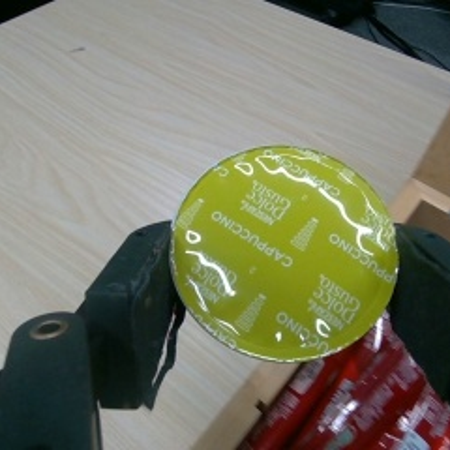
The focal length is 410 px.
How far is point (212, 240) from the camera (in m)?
0.090
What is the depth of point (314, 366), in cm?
16.7
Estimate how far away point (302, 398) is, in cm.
15.9
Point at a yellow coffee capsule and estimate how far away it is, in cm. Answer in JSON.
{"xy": [285, 250], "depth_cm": 8.9}
